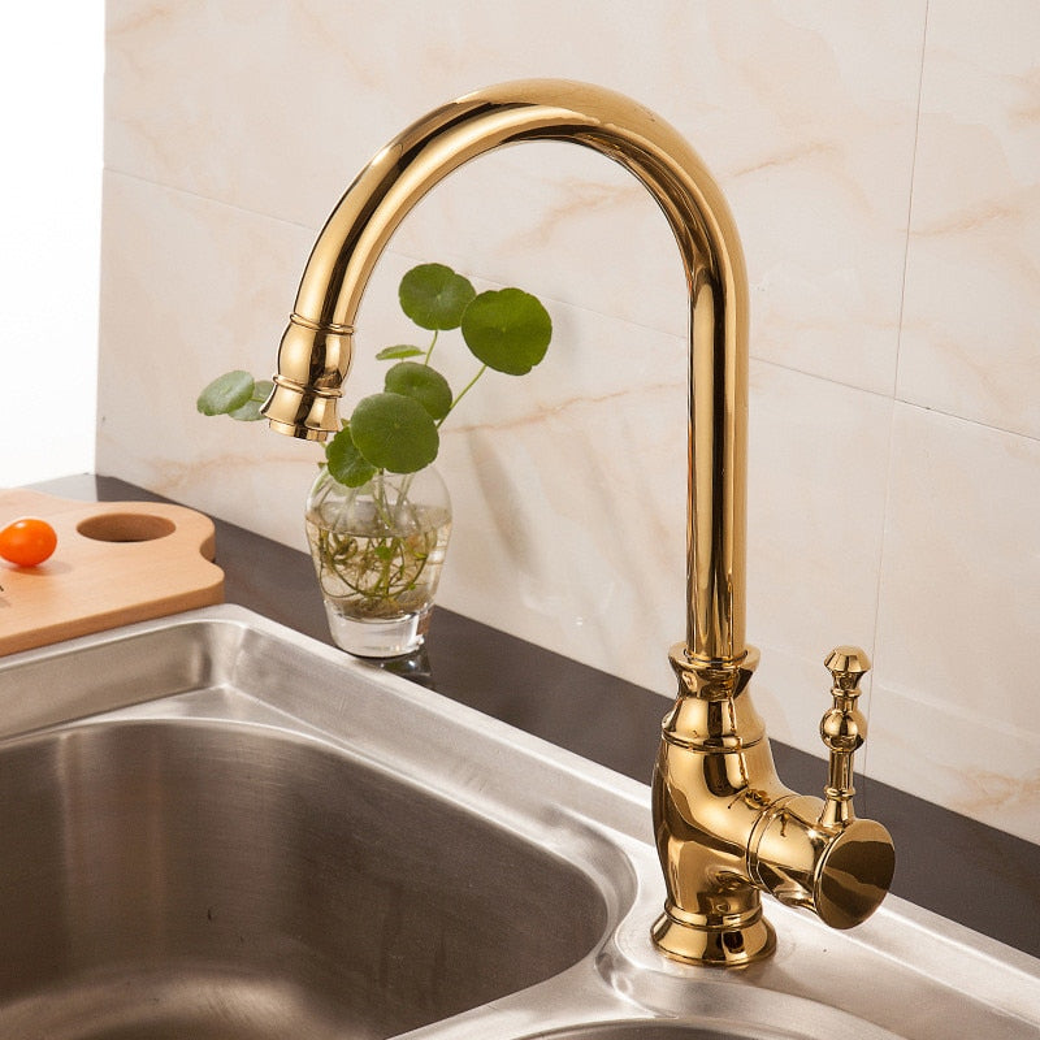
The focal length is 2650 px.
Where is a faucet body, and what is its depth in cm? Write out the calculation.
Pixel: (713, 659)
Edges: (459, 100), (843, 926)
Size in the image = √((843 - 459)² + (926 - 100)²) = 911 px
Actual size ≈ 37.1 cm
Distance = focal length × actual size / size in the image = 2650 × 37.1 / 911 = 107.9 cm
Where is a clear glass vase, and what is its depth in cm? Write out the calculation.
Pixel: (378, 558)
Edges: (375, 657), (382, 472)
Size in the image = √((382 - 375)² + (657 - 472)²) = 185 px
Actual size ≈ 9.6 cm
Distance = focal length × actual size / size in the image = 2650 × 9.6 / 185 = 137.5 cm
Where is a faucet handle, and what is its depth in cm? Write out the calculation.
Pixel: (843, 732)
Edges: (836, 826), (849, 646)
Size in the image = √((849 - 836)² + (826 - 646)²) = 180 px
Actual size ≈ 7.3 cm
Distance = focal length × actual size / size in the image = 2650 × 7.3 / 180 = 107.5 cm
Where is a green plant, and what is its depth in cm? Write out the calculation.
Pixel: (397, 441)
Edges: (326, 602), (472, 287)
Size in the image = √((472 - 326)² + (602 - 287)²) = 347 px
Actual size ≈ 17.9 cm
Distance = focal length × actual size / size in the image = 2650 × 17.9 / 347 = 136.7 cm
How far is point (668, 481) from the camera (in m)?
1.347
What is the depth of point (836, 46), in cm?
122.8
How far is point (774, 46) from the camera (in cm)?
125.3
